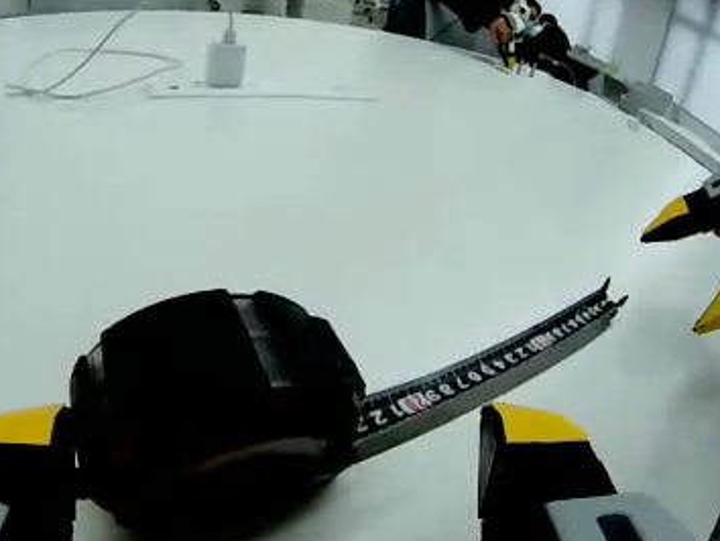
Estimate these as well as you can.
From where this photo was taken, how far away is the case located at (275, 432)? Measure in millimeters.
92
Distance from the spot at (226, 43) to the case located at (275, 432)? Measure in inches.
17.4
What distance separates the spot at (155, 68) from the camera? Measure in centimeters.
45.8
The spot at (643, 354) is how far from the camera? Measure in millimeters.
275
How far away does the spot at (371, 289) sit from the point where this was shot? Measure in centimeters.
25.3
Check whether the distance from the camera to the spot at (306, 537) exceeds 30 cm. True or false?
false
